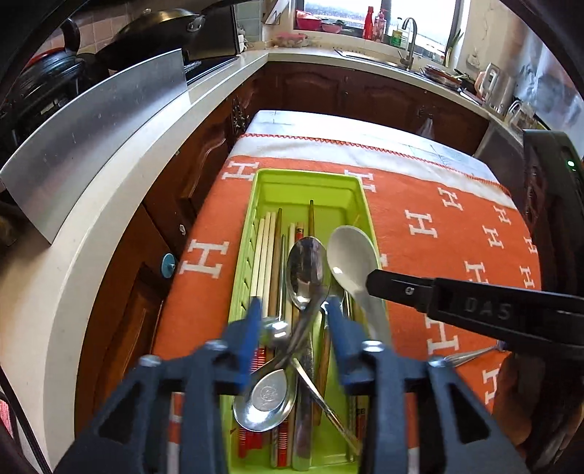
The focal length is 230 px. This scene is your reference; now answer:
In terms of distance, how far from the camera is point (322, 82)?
0.726 metres

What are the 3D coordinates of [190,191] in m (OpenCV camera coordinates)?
(-0.170, -0.097, 0.348)

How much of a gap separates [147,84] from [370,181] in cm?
35.8

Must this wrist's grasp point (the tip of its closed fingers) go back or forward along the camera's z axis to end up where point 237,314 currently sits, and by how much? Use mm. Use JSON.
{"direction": "forward", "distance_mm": 28}

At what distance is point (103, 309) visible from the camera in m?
0.157

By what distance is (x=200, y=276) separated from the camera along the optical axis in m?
0.213

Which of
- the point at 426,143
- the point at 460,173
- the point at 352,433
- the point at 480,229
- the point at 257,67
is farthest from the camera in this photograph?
the point at 257,67

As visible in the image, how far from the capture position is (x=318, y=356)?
0.175 meters

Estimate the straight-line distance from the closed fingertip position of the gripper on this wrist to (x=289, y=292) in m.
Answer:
0.063

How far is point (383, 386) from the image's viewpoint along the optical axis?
0.184 ft

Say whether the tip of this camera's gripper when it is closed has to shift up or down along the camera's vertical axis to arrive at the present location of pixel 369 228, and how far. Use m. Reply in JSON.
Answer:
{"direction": "up", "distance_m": 0.054}

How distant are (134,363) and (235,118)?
22.23 inches

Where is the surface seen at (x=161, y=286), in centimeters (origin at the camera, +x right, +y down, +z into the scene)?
(-18.2, 5.5, 27.8)

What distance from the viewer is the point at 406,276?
12.7 centimetres

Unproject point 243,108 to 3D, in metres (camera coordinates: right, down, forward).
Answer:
(-0.136, -0.399, 0.544)

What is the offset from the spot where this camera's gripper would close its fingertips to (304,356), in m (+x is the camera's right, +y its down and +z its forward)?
(0.011, 0.050, 0.031)

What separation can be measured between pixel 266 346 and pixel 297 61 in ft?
3.105

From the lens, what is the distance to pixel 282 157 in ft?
1.091

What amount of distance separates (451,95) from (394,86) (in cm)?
29.5

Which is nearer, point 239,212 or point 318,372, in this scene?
point 318,372

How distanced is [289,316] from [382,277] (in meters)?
0.089

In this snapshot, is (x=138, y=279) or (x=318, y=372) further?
(x=138, y=279)

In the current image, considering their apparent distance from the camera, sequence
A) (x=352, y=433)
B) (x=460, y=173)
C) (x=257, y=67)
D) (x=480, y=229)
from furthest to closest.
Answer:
(x=257, y=67) > (x=460, y=173) > (x=480, y=229) > (x=352, y=433)

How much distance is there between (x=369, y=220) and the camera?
20.6cm

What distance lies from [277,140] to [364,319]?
0.323 meters

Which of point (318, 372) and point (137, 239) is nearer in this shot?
point (318, 372)

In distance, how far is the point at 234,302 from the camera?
155 millimetres
